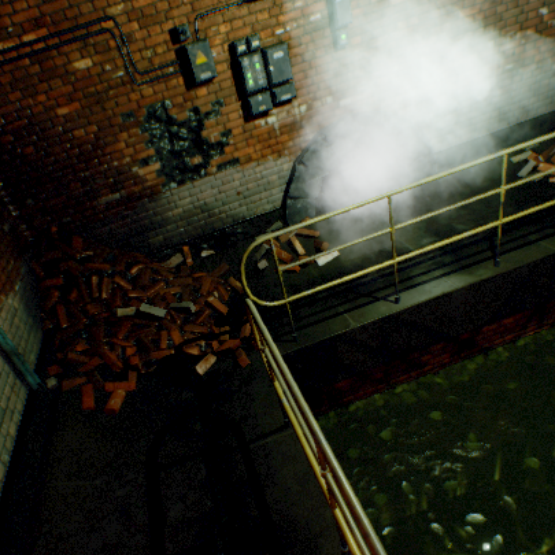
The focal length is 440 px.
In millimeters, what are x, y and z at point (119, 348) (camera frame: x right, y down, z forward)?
(-1878, 862, 5016)

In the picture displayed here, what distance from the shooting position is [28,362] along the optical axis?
4229mm

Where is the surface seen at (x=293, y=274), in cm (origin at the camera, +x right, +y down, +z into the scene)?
(20, 0, 593)

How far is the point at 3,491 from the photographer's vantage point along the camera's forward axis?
2.97 metres

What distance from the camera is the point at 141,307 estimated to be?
5.34m

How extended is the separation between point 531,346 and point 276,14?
16.8 ft

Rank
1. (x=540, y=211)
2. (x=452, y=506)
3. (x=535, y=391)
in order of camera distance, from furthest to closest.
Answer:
(x=452, y=506) > (x=535, y=391) > (x=540, y=211)

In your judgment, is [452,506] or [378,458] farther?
[452,506]

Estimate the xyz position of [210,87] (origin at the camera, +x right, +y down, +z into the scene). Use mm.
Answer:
(-846, -2282, 5648)

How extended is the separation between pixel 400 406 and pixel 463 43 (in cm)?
489

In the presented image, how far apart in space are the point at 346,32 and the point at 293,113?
1.05m

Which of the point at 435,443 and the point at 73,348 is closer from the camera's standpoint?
the point at 73,348

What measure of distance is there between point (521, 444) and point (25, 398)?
7.25 m

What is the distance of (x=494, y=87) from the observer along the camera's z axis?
22.4 ft

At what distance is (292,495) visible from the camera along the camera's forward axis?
10.7ft

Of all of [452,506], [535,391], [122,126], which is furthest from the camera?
[452,506]

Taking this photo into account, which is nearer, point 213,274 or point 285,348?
point 285,348

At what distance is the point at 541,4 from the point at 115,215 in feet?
20.7

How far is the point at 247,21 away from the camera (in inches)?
217

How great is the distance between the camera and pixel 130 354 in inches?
195

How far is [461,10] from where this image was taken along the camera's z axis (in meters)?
6.24

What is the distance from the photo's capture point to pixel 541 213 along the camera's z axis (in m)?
6.15

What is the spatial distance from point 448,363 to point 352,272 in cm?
172
